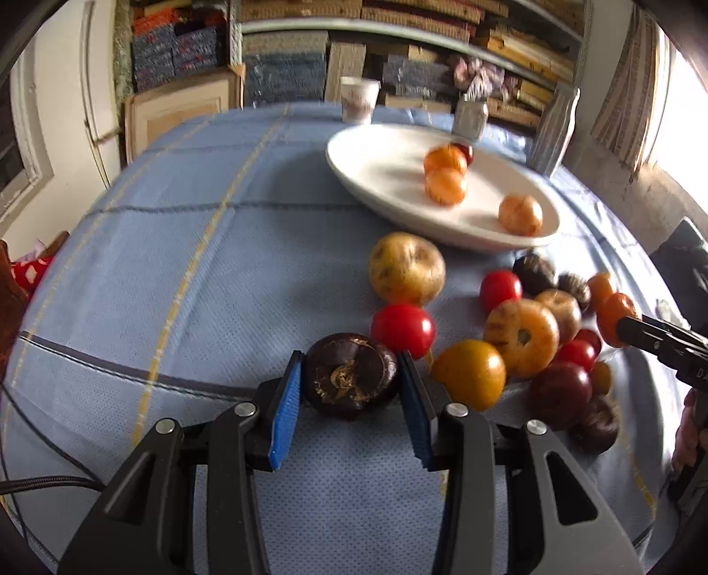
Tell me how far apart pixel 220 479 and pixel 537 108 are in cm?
172.3

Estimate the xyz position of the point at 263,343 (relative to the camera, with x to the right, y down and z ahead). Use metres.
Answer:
(-0.048, 0.028, 0.143)

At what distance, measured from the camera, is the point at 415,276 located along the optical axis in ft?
0.47

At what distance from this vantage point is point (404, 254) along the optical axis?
0.479 ft

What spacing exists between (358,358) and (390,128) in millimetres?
320

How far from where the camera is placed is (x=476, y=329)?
0.16m

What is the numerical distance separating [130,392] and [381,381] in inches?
5.43

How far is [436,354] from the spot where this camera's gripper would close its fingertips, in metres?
0.05

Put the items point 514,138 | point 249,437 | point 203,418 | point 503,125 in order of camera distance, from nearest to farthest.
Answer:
point 249,437 < point 203,418 < point 514,138 < point 503,125

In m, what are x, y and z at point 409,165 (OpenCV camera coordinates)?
(0.071, -0.152, 0.296)

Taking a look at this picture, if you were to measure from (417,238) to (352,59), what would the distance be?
1300mm

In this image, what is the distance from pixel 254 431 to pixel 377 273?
0.10m

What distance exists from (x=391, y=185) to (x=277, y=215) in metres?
0.12

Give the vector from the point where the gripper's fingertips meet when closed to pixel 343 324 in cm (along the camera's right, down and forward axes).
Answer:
(-0.3, -1.6, 2.5)

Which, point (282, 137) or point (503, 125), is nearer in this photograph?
point (282, 137)

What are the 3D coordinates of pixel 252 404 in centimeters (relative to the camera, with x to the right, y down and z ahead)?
(-3.1, 3.5, 7.7)

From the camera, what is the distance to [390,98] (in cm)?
105.4

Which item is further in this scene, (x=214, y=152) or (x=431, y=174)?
(x=214, y=152)

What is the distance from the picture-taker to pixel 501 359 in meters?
0.12

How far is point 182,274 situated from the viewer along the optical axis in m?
0.17

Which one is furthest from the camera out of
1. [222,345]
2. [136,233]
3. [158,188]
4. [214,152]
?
[214,152]

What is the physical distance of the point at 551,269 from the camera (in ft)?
0.58

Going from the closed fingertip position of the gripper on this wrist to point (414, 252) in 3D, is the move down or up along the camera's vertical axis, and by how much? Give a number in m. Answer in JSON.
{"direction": "up", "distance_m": 0.057}

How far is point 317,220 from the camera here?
21.7 cm

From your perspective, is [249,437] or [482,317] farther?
[482,317]

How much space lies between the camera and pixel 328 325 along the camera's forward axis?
0.15 metres

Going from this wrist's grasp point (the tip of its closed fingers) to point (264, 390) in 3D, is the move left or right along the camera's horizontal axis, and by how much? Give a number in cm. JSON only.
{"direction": "left", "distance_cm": 3.0}
